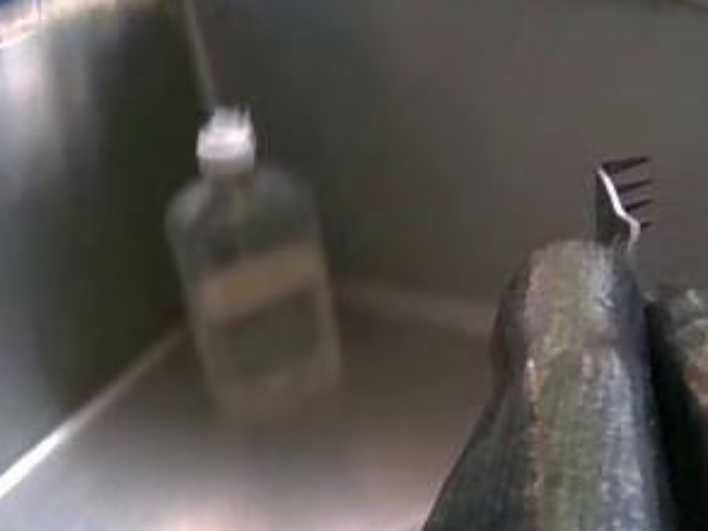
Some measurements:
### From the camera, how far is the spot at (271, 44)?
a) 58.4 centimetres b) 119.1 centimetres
a

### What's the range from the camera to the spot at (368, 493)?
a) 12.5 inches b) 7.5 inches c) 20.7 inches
c

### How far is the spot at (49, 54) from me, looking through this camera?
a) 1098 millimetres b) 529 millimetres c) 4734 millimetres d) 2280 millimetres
b

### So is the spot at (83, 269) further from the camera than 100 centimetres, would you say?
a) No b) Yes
a

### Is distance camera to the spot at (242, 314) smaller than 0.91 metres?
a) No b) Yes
b

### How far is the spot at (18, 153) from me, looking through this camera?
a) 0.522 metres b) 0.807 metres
a

